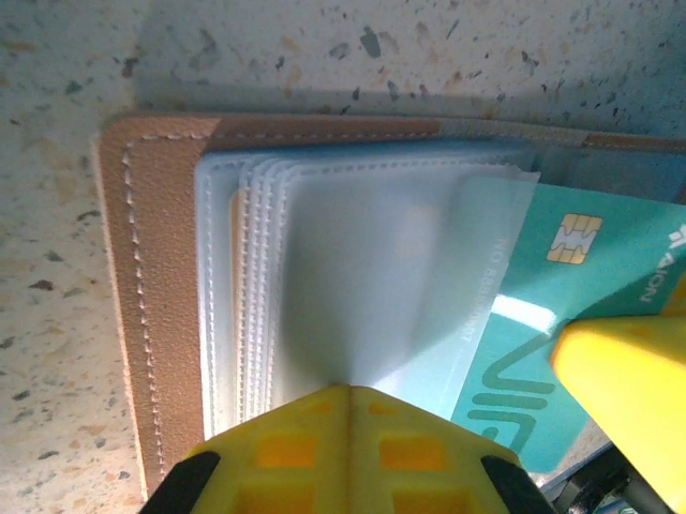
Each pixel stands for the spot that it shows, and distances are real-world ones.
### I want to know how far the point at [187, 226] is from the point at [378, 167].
1.3 inches

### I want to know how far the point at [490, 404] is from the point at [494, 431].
0.4 inches

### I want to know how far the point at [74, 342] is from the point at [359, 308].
2.0 inches

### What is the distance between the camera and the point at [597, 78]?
4.0 inches

